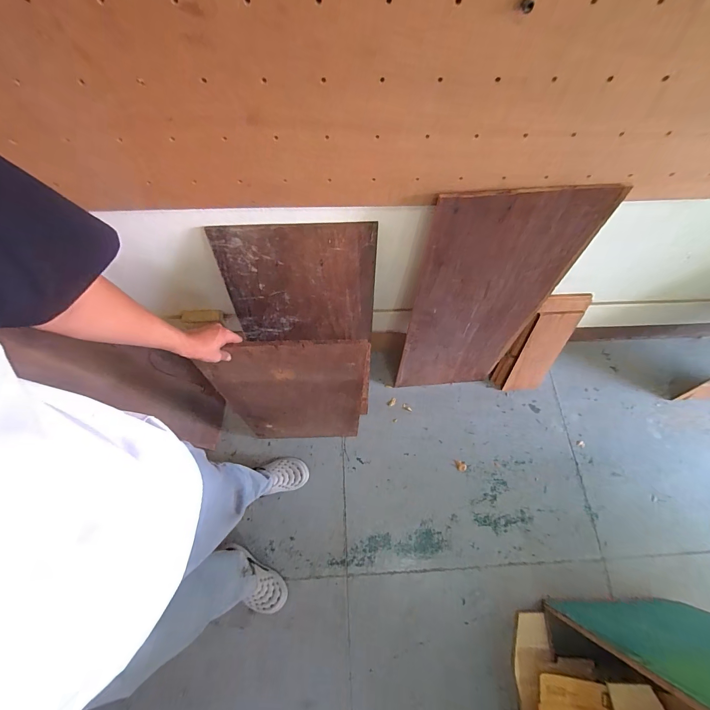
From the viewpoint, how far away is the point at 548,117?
0.529 m

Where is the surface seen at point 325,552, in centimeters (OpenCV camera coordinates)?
(-10.4, 70.6, 117.7)

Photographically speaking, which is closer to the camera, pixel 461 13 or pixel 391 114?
pixel 461 13

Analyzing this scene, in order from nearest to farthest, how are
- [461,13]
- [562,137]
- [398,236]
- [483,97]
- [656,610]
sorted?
[461,13] < [483,97] < [562,137] < [398,236] < [656,610]

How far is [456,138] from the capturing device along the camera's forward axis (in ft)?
1.828

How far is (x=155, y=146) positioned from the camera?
548mm

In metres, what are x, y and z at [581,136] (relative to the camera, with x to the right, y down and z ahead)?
(0.387, -0.373, 0.563)

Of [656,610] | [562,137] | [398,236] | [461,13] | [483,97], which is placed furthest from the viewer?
[656,610]

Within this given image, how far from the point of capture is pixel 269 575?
1.104 m

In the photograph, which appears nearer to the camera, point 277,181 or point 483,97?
point 483,97

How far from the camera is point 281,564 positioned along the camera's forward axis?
115.3 centimetres

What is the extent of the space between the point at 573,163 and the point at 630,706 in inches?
53.11

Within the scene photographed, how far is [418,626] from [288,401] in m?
0.900

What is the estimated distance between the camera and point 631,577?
116.1 centimetres

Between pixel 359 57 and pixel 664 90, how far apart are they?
18.35 inches

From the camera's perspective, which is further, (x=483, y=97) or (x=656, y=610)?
(x=656, y=610)

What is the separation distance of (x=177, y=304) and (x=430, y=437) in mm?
1028

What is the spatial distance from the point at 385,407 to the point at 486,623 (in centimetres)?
79.2

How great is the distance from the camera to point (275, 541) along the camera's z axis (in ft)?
3.883

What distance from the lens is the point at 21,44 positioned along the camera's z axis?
412 millimetres

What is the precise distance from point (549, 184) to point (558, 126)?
11.7cm

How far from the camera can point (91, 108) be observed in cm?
48.6

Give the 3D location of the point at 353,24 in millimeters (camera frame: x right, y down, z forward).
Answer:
(-2, -412, 412)
